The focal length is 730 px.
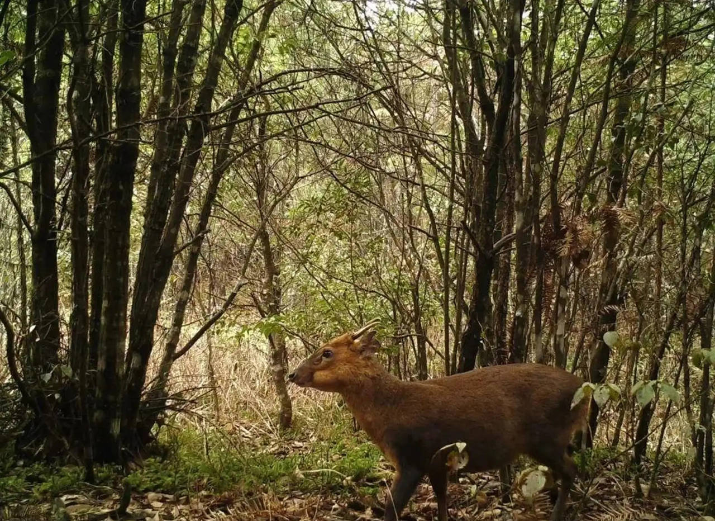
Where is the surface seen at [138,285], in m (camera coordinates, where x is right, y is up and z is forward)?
(-1.67, -0.19, 5.57)

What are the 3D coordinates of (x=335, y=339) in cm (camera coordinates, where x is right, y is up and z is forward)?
(-15, -56, 521)

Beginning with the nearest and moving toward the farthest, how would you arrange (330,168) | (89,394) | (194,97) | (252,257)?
(89,394) → (194,97) → (330,168) → (252,257)

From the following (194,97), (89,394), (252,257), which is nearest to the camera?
(89,394)

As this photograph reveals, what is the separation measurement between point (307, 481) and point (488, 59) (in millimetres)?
4444

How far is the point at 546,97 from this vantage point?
16.6ft

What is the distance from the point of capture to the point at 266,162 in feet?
28.6

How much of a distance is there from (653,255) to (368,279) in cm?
386

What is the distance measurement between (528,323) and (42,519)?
3.79 metres

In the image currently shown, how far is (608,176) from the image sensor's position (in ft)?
18.3

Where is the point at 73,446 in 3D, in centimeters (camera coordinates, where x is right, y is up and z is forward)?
(-220, -144, 567)

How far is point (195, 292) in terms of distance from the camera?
10.6 metres

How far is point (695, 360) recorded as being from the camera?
4.06 m

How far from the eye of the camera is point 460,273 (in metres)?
5.94

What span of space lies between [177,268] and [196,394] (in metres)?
2.06

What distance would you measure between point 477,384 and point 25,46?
4.01 meters

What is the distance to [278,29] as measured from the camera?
8.38 meters

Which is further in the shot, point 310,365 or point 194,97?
point 194,97

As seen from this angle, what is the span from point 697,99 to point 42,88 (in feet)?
17.2

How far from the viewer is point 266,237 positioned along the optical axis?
9469 millimetres

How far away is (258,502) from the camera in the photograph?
4852 mm

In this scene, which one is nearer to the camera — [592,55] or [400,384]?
[400,384]

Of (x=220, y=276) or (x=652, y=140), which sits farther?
(x=220, y=276)
